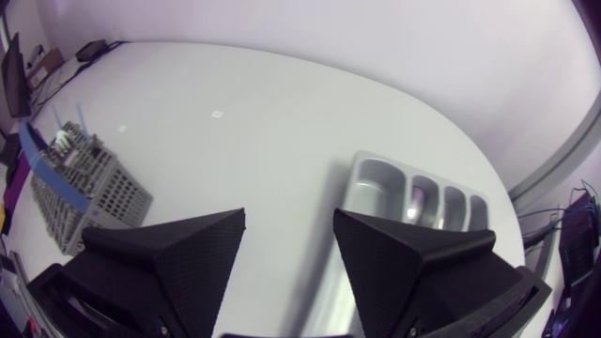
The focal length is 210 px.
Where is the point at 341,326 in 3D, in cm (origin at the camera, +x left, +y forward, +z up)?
(-6.4, 20.8, -21.8)

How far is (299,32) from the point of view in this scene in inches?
18.94

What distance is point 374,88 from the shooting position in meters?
0.475

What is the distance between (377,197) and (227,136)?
0.894 feet

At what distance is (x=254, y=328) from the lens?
203 mm

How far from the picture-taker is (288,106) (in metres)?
0.416

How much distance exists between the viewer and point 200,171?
32.4 cm

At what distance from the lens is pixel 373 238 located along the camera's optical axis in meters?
0.072

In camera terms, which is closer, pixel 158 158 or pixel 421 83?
pixel 158 158

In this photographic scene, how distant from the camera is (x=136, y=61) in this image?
0.527 metres

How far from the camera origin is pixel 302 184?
32.4 centimetres

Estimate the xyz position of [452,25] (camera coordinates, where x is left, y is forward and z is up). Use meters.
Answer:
(-0.361, 0.307, 0.298)

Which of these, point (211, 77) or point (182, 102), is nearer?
point (182, 102)

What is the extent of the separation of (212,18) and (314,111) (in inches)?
17.09

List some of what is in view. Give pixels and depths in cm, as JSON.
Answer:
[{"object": "organizer", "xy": [376, 178], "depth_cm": 31.5}]

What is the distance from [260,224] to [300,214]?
2.27 inches

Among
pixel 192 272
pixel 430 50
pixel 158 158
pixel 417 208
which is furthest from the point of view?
pixel 430 50

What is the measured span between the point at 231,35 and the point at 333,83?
0.342 m
